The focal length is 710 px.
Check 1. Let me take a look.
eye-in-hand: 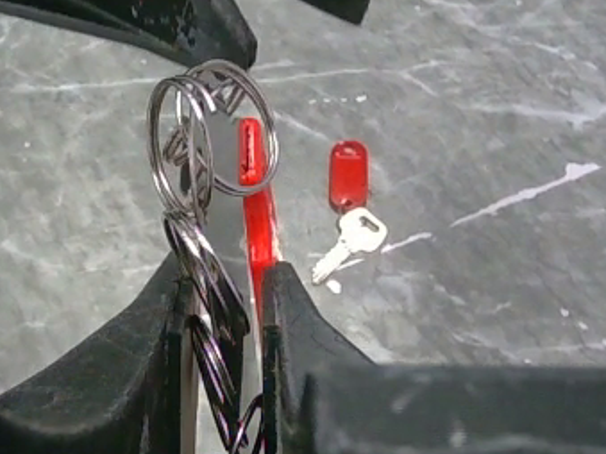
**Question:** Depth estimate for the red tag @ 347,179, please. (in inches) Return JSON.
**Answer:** {"estimate_in": 16.2}

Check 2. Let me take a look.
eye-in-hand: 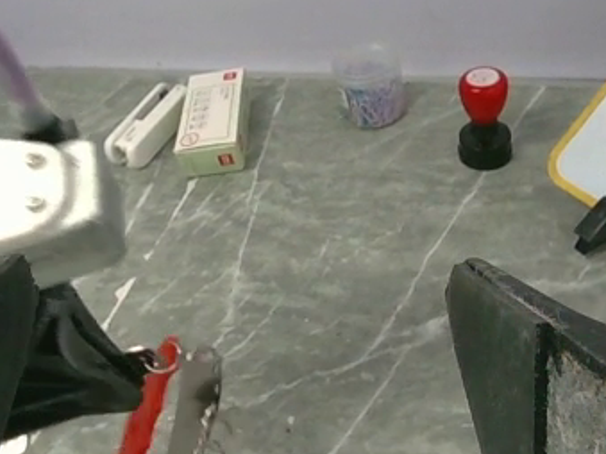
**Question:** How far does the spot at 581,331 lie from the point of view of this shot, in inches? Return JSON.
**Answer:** {"estimate_in": 3.9}

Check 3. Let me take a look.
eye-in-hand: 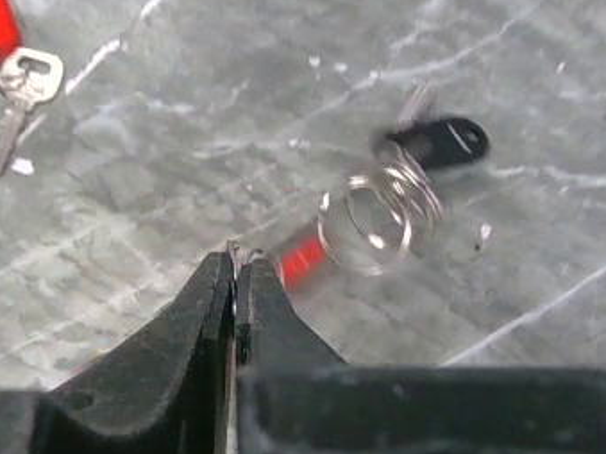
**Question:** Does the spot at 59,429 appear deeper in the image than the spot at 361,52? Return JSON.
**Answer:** {"estimate": false}

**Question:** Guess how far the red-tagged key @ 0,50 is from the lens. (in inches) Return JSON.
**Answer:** {"estimate_in": 10.8}

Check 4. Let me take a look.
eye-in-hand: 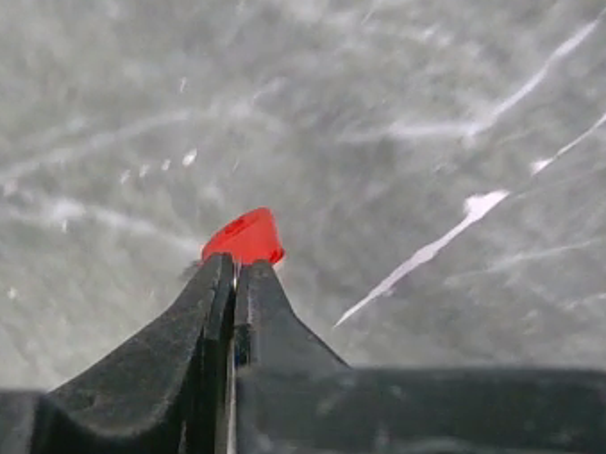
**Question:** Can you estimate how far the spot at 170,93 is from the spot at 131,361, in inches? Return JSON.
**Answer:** {"estimate_in": 10.3}

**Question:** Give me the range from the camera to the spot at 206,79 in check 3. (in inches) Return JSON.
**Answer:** {"estimate_in": 10.9}

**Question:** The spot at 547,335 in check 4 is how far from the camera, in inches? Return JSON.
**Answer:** {"estimate_in": 12.2}

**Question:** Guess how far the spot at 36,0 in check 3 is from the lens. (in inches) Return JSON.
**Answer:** {"estimate_in": 11.2}

